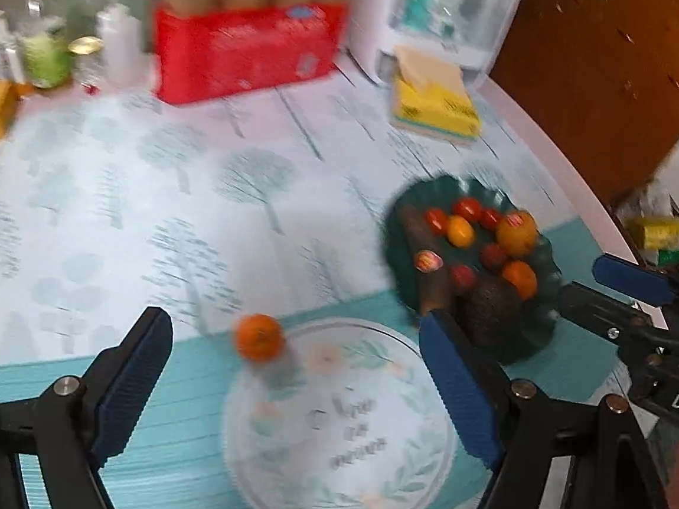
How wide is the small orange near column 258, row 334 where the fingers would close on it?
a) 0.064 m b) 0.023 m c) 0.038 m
c
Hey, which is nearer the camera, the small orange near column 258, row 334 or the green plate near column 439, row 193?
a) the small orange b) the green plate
a
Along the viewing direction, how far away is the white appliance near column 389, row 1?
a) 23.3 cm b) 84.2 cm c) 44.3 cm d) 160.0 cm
c
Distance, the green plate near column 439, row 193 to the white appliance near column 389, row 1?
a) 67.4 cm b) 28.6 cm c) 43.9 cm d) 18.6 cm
b
